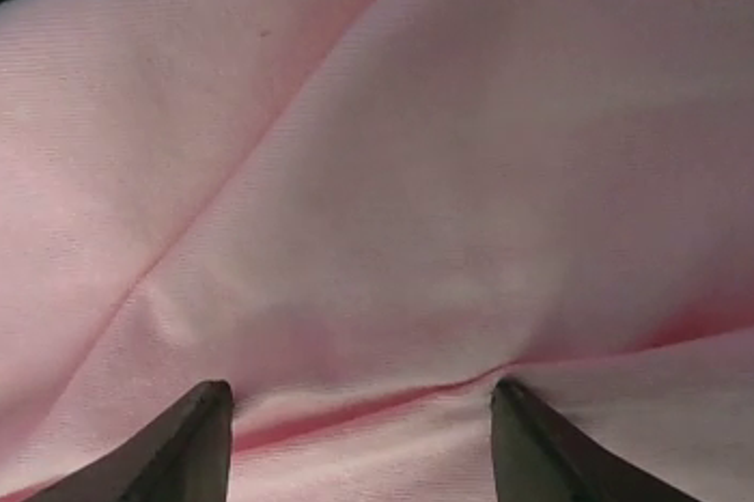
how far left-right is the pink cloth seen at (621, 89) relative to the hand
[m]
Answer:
right: 0.036 m
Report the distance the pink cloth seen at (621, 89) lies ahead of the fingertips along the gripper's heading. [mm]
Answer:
approximately 13 mm
